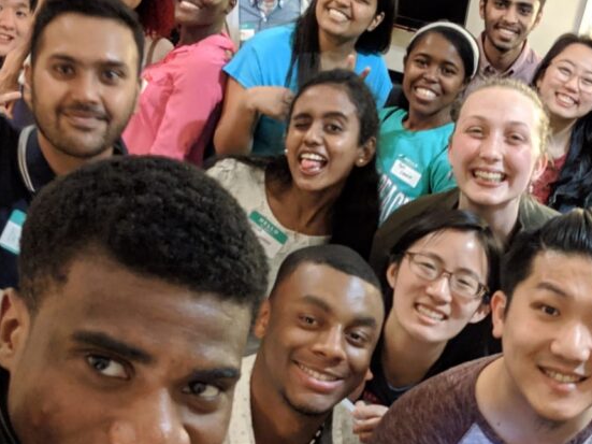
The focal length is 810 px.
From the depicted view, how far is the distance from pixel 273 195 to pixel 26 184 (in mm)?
679

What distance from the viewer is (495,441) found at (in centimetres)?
145

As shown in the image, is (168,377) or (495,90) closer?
(168,377)

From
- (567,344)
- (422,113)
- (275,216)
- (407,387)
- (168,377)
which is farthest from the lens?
(422,113)

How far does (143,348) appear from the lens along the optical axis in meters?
0.74

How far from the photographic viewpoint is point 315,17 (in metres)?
2.92

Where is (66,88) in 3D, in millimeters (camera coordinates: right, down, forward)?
(-523, -301, 1960)

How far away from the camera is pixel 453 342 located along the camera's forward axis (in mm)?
1969

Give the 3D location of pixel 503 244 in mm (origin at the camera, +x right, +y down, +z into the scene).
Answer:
(566, 61, 2176)

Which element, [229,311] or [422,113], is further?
[422,113]

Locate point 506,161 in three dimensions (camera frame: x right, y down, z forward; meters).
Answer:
(0.56, -0.16, 2.14)

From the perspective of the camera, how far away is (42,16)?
2.06 metres

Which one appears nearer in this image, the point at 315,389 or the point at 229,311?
the point at 229,311

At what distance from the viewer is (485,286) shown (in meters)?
1.89

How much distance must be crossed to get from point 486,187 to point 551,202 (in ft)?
3.04

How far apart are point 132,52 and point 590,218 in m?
1.16

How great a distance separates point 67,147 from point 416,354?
93cm

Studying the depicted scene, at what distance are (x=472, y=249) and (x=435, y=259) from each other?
3.6 inches

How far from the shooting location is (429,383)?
1539 millimetres

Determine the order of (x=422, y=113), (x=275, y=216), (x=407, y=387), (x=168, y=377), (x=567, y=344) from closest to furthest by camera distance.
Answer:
(x=168, y=377) → (x=567, y=344) → (x=407, y=387) → (x=275, y=216) → (x=422, y=113)

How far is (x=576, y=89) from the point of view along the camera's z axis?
2.86m

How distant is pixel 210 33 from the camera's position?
3536mm

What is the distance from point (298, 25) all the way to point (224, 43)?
1.02 feet
